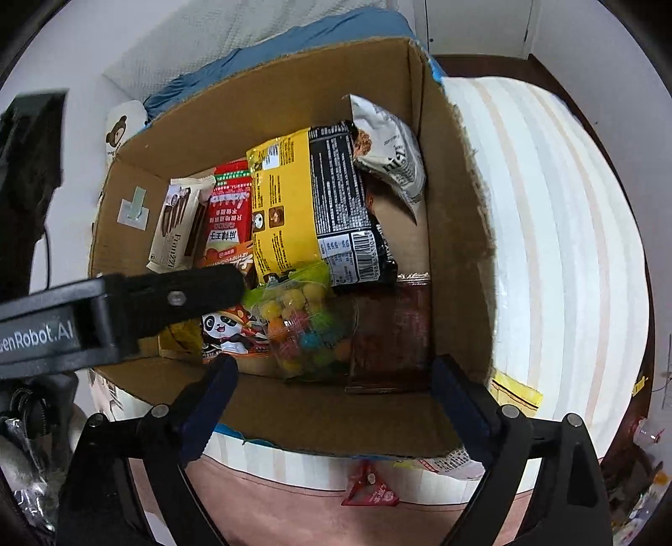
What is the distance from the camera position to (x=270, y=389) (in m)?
0.182

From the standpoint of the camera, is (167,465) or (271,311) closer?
(167,465)

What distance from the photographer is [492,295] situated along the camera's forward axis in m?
0.089

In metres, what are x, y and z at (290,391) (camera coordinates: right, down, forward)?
(-0.032, 0.080, 0.181)

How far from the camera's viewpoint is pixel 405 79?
0.473ft

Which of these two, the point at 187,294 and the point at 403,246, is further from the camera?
the point at 403,246

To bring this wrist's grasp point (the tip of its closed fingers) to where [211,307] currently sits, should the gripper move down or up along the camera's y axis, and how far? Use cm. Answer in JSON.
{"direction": "up", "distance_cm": 2.8}

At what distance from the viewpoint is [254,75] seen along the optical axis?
0.142 metres

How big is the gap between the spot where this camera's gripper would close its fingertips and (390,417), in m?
0.050

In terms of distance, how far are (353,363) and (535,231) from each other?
183mm

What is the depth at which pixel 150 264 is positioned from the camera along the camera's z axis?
0.249 metres

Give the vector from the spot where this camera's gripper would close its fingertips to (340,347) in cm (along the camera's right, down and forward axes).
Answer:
(0.4, 1.0, 5.5)

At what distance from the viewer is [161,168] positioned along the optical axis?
0.242 m

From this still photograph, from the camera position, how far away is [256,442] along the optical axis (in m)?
0.107

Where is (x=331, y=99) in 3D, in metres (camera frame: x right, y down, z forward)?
(-0.002, -0.151, 0.172)

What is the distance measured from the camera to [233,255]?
0.744ft

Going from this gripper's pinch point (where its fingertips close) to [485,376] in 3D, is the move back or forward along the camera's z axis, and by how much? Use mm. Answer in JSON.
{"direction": "back", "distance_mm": 43}

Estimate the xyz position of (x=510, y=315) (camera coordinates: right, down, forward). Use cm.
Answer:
(13.5, 2.4, 16.4)

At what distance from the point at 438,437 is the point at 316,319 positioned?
116 mm

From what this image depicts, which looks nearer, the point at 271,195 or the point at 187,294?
the point at 187,294

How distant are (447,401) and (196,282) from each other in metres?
0.105

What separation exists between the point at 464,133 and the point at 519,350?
0.524ft

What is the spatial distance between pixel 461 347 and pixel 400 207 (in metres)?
0.124

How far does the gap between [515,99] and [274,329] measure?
1.089ft

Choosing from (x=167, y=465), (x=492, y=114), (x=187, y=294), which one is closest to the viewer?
(x=167, y=465)

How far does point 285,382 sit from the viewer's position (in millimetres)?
197

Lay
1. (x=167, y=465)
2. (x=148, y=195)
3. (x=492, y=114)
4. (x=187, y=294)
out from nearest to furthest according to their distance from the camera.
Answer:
1. (x=167, y=465)
2. (x=187, y=294)
3. (x=492, y=114)
4. (x=148, y=195)
